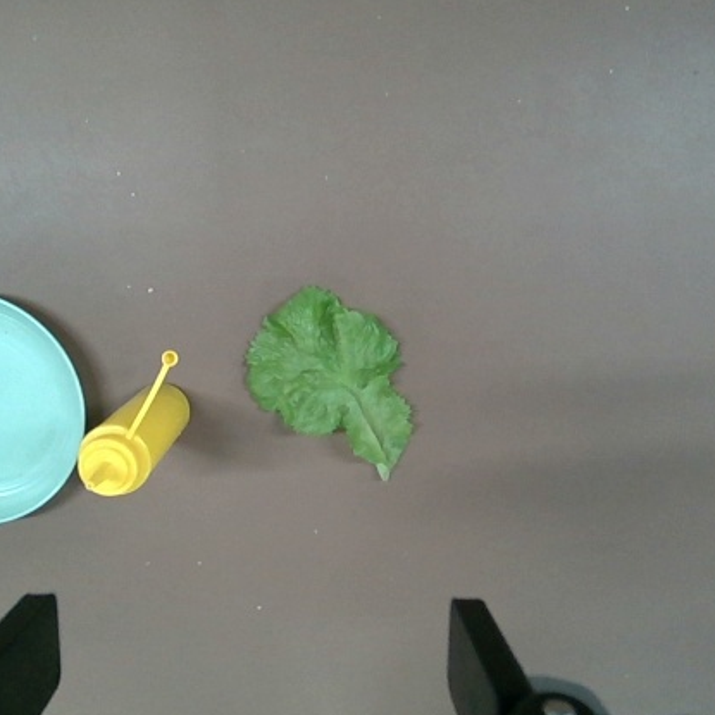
Prompt: From the camera's view, to catch the lettuce leaf before it topples sideways into the yellow squeeze bottle at pixel column 124, row 447, put the support on its right or left side?
Response: left

Prompt: Measuring sideways from the yellow squeeze bottle at pixel column 124, row 447, which edge of the frame, left or right, could a ruler reach in the shortest distance?
Response: left

